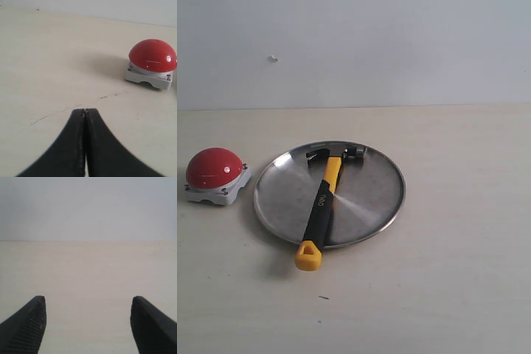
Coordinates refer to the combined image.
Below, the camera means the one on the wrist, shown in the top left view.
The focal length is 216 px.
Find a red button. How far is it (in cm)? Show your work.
Pixel: (153, 56)
Endpoints: (128, 56), (175, 68)
Size in the image = √((175 - 128)² + (68 - 56)²) = 49 px
Real size ≈ 8.8 cm
Depth = focal length × real size / size in the image = 216 × 8.8 / 49 = 38.8 cm
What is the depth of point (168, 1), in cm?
62.3
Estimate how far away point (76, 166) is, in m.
0.066
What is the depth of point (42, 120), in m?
0.335
